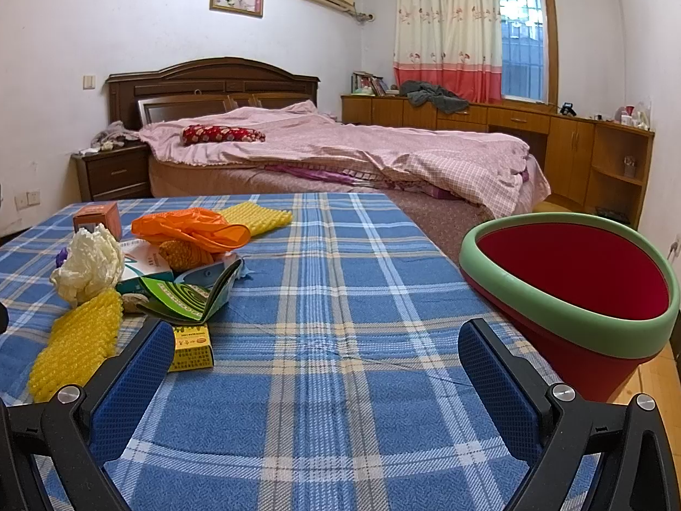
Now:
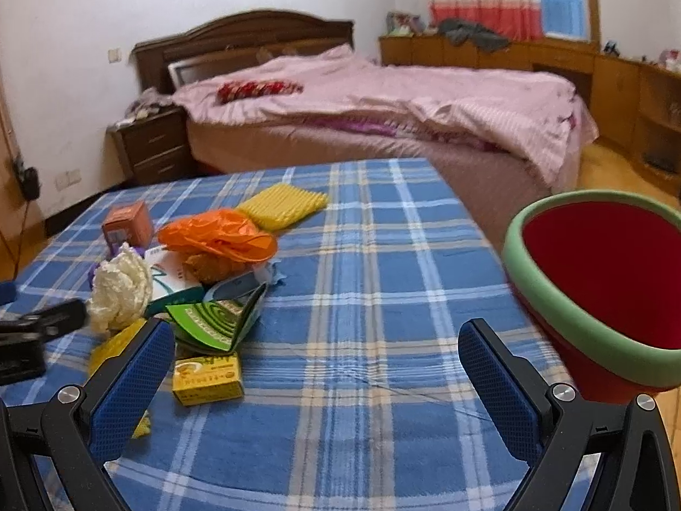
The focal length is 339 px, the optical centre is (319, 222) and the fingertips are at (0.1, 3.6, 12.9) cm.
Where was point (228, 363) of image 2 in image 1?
[199, 331]
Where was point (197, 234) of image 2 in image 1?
[172, 223]
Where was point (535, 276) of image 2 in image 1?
[493, 270]
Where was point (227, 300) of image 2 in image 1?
[196, 285]
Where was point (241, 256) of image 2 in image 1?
[215, 243]
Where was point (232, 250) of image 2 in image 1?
[206, 238]
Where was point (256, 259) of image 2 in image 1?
[228, 247]
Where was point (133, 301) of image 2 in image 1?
[104, 274]
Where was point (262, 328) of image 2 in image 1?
[230, 311]
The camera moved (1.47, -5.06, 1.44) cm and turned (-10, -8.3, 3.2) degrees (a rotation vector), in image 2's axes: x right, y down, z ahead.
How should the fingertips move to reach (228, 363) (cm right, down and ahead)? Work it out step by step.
In image 1: (199, 331)
Lens distortion: significant, but it mostly cancels in the depth
With the camera's turn undone = (199, 331) rotated by (10, 8.3, -3.2) degrees = (260, 270)
Shift in y = 270 - 363 = -93 px
Pixels from centre = 270 - 222 = 48 px
Depth = (focal length * move down - pixels from centre * move ahead) / shift = (339 * (-5.06) - 48 * 1.44) / (-93) = (-1715.34 - 69.12) / (-93) = -1784.46 / (-93) = 19.2 cm
Right of the camera ≈ -5.7 cm
Down from the camera ≈ 8.7 cm
From the fingertips = (right, down, depth) - fingertips = (-5.7, 8.7, 19.2) - (0.1, 3.6, 12.9) = (-5.8, 5.1, 6.3) cm
If I closed now, would that point be between the fingertips? no
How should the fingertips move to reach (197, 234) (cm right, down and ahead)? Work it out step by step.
In image 1: (172, 223)
Lens distortion: small
With the camera's turn undone = (172, 223) rotated by (10, 8.3, -3.2) degrees = (225, 171)
Shift in y = 171 - 234 = -63 px
Pixels from centre = 171 - 222 = -51 px
Depth = (focal length * move down - pixels from centre * move ahead) / shift = (339 * (-5.06) - (-51) * 1.44) / (-63) = (-1715.34 - (-73.44)) / (-63) = -1641.9 / (-63) = 26.1 cm
Right of the camera ≈ -9.9 cm
Down from the camera ≈ 1.0 cm
From the fingertips = (right, down, depth) - fingertips = (-9.9, 1.0, 26.1) - (0.1, 3.6, 12.9) = (-10.0, -2.6, 13.2) cm
If I closed now, would that point be between the fingertips? no
